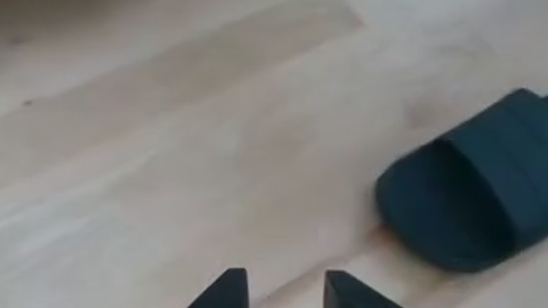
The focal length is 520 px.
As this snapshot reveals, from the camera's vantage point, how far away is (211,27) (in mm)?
398

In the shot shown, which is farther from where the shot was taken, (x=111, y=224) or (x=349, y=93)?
(x=349, y=93)

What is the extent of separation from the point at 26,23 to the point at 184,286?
0.22m

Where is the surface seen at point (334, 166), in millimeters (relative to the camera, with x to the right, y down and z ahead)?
(42, 10, 368)

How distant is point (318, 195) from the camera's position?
0.36m

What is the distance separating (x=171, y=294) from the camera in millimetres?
304

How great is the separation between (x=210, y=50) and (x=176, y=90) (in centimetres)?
4.3

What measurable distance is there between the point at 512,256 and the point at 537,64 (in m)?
0.20

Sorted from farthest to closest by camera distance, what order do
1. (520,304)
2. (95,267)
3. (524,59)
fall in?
(524,59)
(520,304)
(95,267)

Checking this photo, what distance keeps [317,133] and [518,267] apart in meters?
0.17

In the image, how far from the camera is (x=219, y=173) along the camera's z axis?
0.35 meters

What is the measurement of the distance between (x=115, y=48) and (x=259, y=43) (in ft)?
0.35

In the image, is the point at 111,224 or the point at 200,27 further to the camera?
the point at 200,27

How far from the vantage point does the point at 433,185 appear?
0.35 m

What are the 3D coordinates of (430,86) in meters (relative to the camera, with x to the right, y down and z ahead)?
(0.122, -0.051, 0.419)

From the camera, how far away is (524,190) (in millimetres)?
329

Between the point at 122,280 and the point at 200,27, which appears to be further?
the point at 200,27

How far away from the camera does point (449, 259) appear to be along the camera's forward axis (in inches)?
13.16

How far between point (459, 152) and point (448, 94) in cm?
9.2

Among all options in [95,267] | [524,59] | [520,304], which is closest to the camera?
[95,267]

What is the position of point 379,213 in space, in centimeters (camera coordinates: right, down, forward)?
(7.2, 4.1, 36.0)

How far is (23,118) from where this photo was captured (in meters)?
0.33

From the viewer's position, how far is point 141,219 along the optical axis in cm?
32.0
